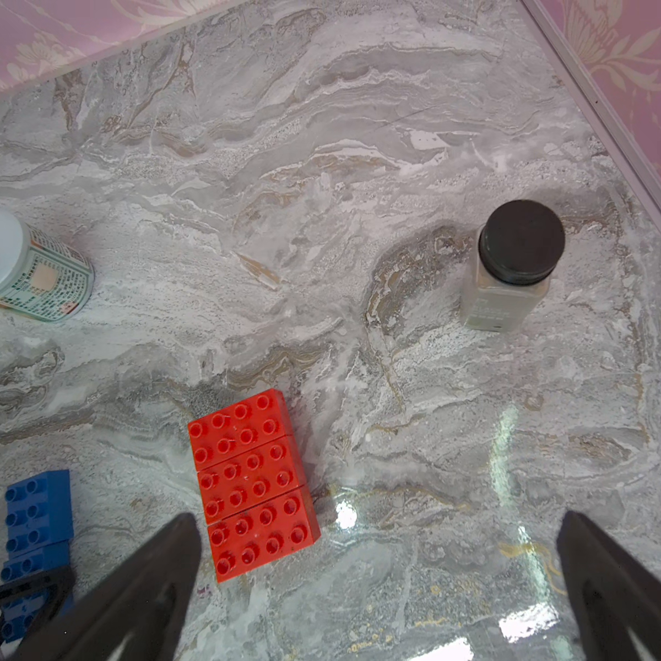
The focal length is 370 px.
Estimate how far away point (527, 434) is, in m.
0.270
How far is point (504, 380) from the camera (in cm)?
28.2
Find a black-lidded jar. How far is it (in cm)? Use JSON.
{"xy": [516, 255], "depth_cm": 19.5}
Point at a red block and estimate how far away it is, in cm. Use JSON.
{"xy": [259, 535], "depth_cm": 23.3}
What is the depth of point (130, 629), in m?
0.076
